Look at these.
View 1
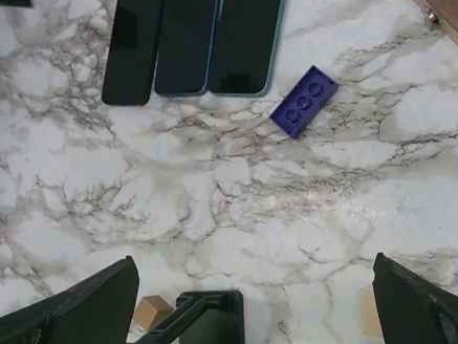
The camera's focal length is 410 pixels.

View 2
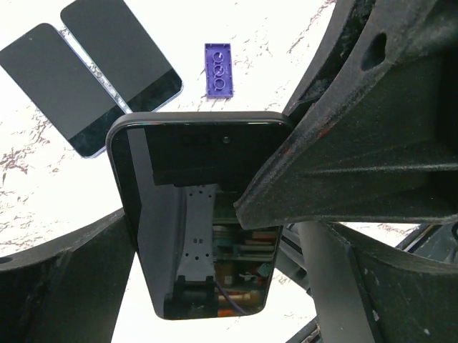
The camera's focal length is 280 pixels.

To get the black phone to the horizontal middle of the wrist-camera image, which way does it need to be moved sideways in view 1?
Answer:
right
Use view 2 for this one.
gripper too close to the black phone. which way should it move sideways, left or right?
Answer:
right
